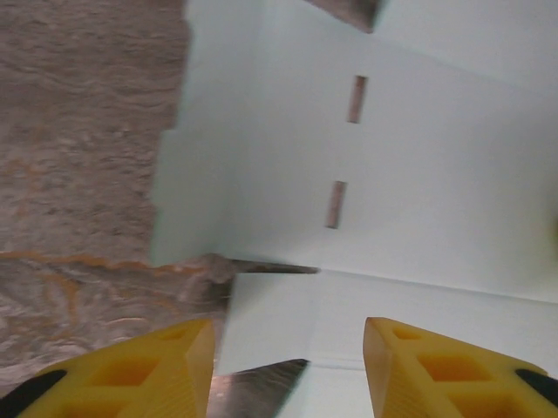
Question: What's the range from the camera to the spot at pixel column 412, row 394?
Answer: 60 mm

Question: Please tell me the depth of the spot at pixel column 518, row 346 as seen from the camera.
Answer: 176 mm

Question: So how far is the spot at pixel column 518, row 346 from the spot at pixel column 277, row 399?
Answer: 128 mm

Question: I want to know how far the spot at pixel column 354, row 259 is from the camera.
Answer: 150 mm

